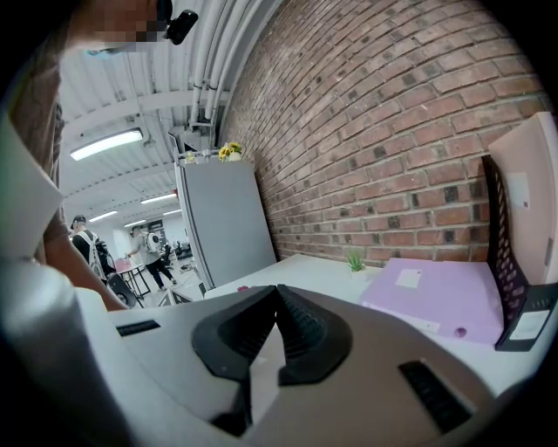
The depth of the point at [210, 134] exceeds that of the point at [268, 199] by 70.9 cm.
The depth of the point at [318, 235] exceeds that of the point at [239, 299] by 59.9 cm.
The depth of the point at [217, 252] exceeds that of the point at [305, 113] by 27.1 cm.
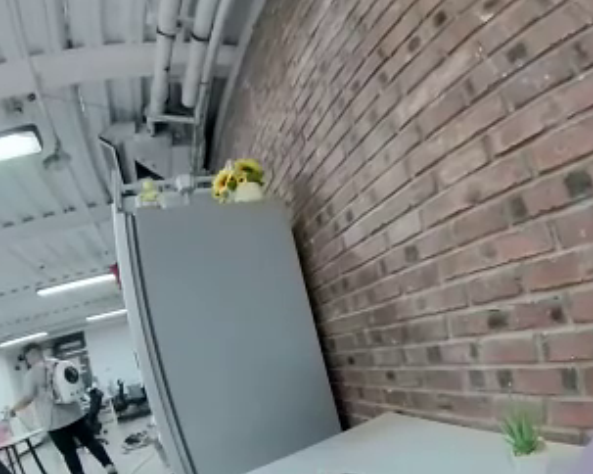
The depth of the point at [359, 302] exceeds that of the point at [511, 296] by 41.0 cm.
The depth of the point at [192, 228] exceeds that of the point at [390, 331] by 22.5 cm.
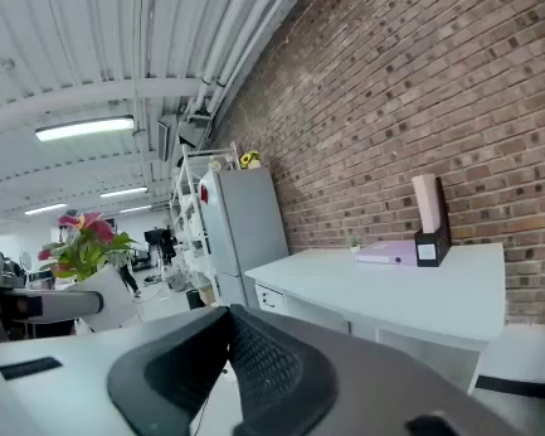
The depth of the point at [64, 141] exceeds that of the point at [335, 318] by 93.9 cm.
